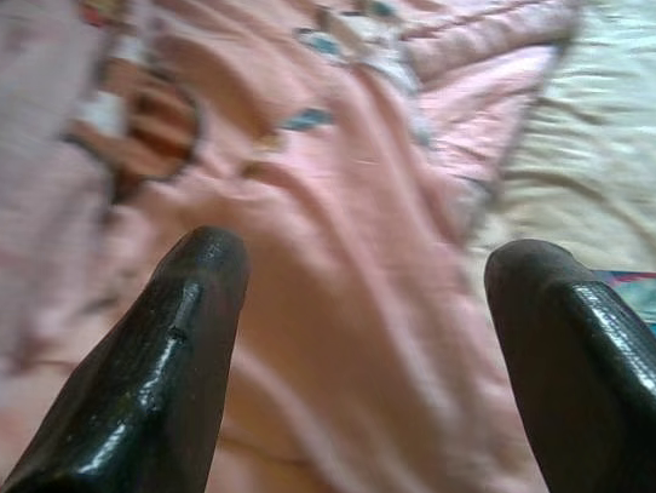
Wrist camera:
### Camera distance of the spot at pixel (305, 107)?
14.2 in or so.

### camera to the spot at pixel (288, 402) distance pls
About 8.9 in.

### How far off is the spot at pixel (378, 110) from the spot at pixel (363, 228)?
Around 4.1 in.

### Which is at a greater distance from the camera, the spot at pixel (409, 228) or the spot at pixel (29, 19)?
That's the spot at pixel (29, 19).

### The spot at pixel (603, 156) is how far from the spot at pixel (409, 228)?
Best guess: 12.5 in.

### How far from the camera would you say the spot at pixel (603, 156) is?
18.6 in or so.

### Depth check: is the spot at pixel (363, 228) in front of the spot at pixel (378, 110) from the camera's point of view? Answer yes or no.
yes

